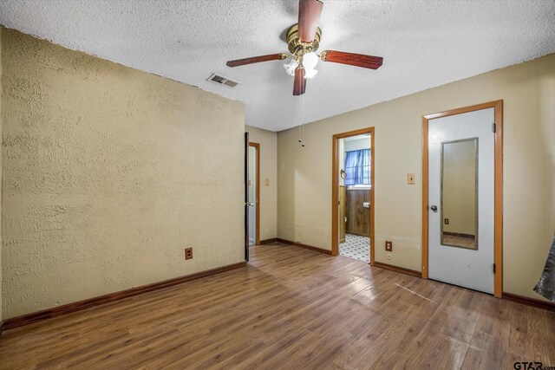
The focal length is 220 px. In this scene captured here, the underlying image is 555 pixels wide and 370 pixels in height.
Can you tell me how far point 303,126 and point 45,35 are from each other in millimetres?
3621

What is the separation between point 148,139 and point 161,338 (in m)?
1.98

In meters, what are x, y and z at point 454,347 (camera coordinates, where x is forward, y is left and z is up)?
(1.64, -1.30, -1.20)

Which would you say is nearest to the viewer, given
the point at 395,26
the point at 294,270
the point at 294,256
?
the point at 395,26

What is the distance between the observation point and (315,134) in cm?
430

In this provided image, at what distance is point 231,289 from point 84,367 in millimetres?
1352

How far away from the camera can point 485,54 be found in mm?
2150

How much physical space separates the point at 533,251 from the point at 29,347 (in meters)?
4.39

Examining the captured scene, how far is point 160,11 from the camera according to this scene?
5.38 feet

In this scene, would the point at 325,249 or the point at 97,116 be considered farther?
the point at 325,249

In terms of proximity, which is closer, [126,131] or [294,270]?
[126,131]

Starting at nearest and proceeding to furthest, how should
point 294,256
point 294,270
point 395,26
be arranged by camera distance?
1. point 395,26
2. point 294,270
3. point 294,256

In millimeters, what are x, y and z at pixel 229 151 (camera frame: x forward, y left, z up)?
(3264, 701, 493)

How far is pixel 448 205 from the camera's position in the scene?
276 cm

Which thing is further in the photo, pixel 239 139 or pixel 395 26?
pixel 239 139

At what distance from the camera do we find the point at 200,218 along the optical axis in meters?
2.95

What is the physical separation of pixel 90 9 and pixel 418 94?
352cm

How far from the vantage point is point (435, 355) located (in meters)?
1.57

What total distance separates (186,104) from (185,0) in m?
1.42

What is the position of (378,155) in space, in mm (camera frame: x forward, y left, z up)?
(3398, -1533, 447)

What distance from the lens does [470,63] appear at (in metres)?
2.32

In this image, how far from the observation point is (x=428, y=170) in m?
2.90

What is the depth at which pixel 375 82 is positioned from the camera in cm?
272
